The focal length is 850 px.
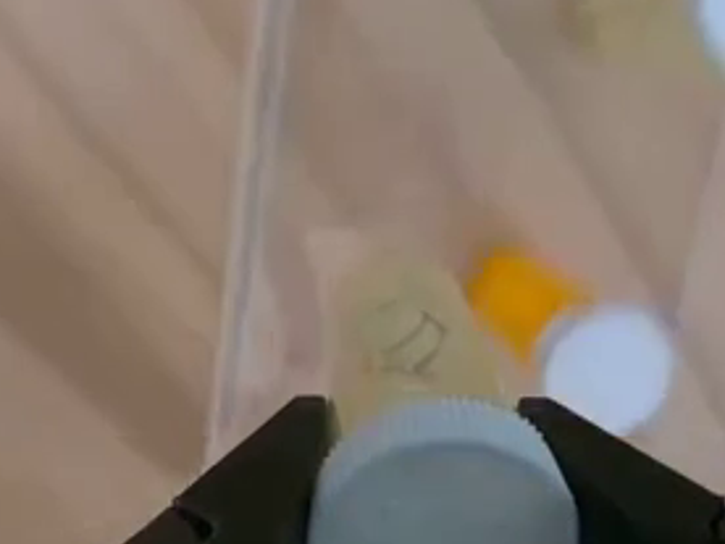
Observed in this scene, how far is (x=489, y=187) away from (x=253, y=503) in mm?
154

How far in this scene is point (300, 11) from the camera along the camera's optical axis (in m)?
0.200

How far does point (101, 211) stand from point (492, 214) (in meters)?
0.098

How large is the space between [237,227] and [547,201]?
0.261 feet

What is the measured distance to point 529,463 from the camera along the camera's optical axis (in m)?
0.081

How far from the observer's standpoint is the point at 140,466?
0.222m

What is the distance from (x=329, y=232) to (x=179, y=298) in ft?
0.136

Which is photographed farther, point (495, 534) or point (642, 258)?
point (642, 258)

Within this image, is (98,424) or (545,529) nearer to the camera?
(545,529)

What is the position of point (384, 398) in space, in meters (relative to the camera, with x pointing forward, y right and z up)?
(0.093, 0.002, -0.014)

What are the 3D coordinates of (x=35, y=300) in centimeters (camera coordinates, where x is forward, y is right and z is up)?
(20.9, -8.2, -0.7)

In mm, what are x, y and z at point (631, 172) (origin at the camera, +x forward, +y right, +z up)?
(220, 70, 26)

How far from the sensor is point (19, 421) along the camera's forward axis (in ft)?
0.706

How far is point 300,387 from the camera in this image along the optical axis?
22.2 cm

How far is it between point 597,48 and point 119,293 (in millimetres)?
134

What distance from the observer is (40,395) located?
0.214 metres

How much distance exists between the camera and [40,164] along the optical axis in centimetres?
20.1

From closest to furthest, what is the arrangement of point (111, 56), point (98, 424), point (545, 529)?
1. point (545, 529)
2. point (111, 56)
3. point (98, 424)

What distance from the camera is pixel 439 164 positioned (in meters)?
0.213

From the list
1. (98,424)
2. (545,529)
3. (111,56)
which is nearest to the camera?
(545,529)

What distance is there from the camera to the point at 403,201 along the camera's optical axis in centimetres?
21.4

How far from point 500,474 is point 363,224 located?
137 millimetres

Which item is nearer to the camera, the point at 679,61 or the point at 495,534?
the point at 495,534
